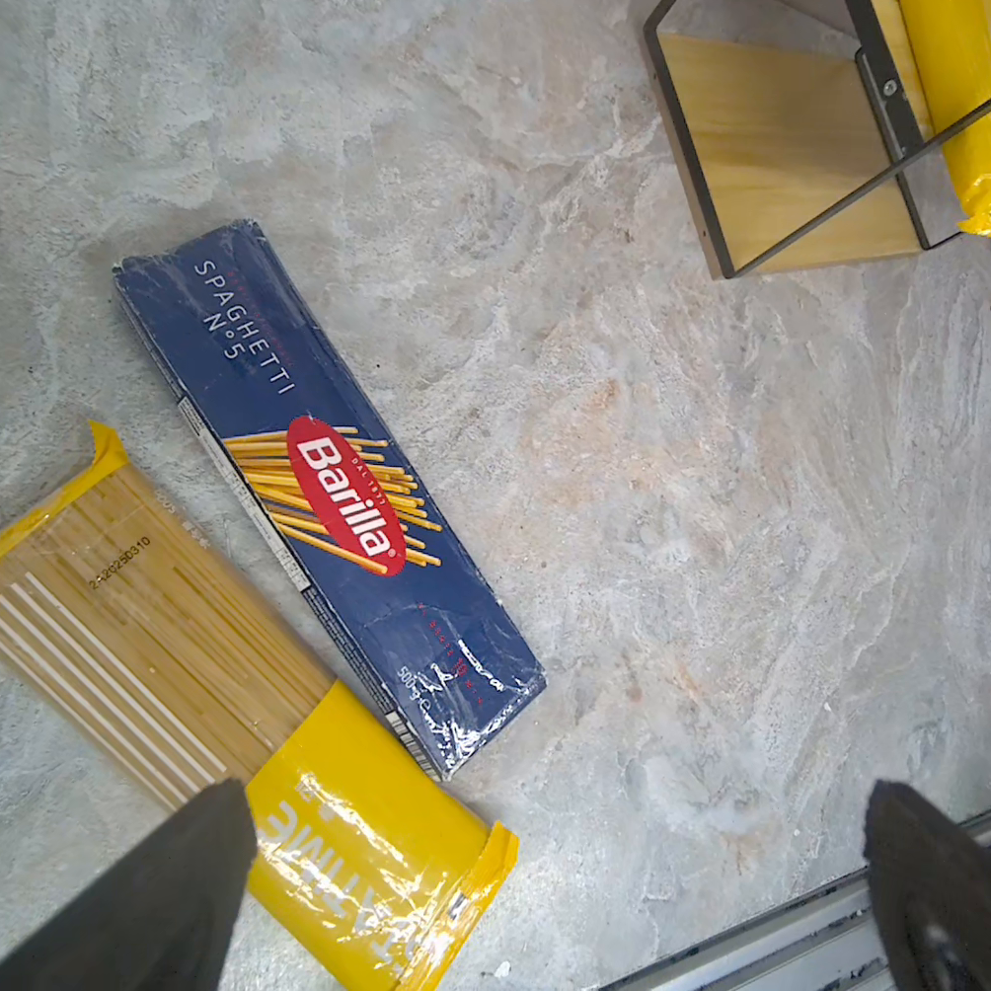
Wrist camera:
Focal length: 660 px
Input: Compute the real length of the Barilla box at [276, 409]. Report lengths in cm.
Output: 26.5
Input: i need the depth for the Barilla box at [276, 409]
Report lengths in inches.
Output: 12.3
